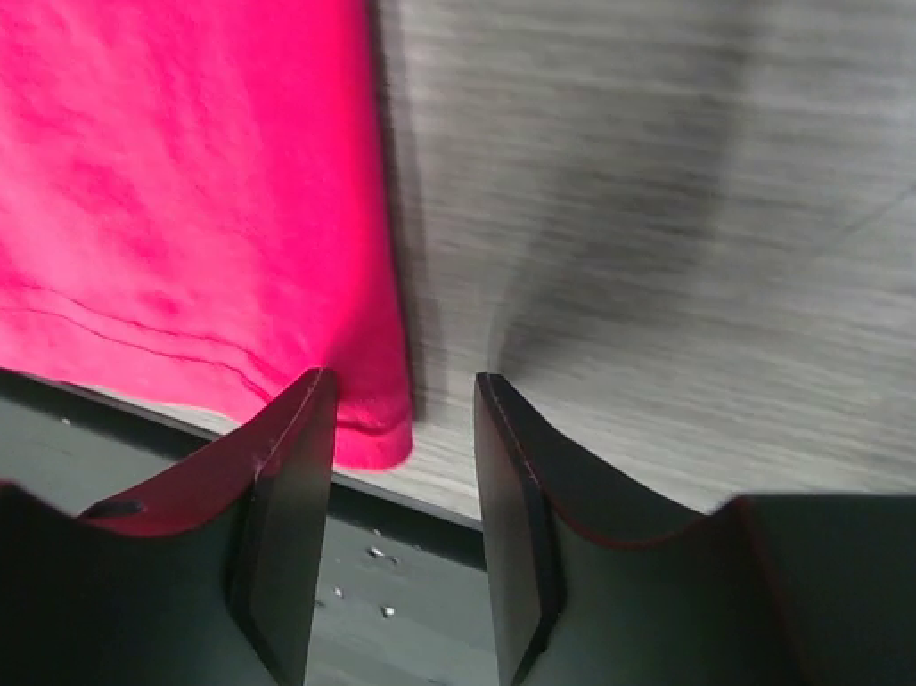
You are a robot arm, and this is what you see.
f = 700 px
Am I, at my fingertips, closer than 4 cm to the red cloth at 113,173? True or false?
False

